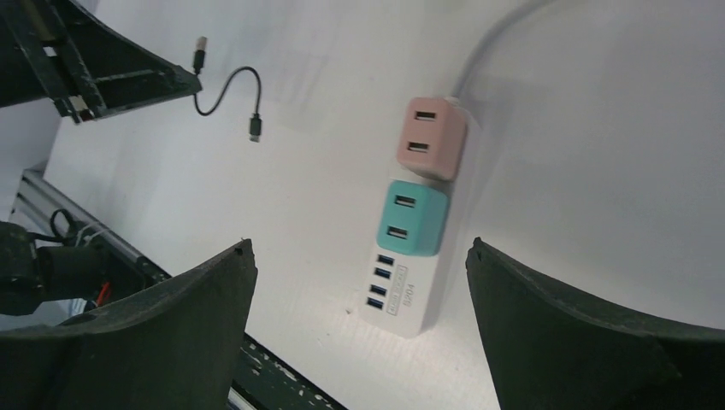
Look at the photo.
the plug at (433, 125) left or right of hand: right
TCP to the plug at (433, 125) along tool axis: 3.2 in
